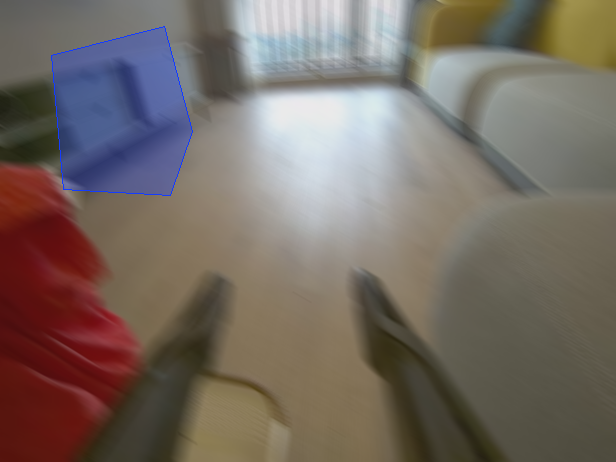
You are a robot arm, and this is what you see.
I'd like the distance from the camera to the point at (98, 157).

Maybe 1.88 m.

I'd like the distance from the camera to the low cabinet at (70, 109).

Maybe 1.28 m.

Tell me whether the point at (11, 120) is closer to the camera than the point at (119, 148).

Yes

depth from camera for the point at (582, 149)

Its depth is about 0.82 m.

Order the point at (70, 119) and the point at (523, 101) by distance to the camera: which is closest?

The nearer one is the point at (523, 101).

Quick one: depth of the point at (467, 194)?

I'd say 1.20 m.

